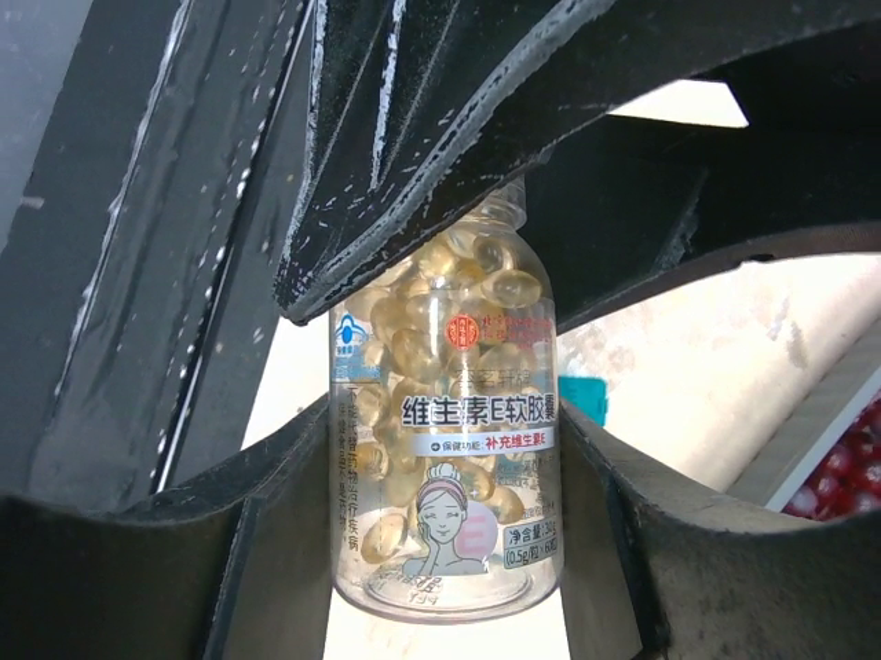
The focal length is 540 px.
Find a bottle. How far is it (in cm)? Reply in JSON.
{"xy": [448, 516], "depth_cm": 9.6}
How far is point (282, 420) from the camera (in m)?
0.32
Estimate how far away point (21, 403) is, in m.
0.29
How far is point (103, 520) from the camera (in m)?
0.04
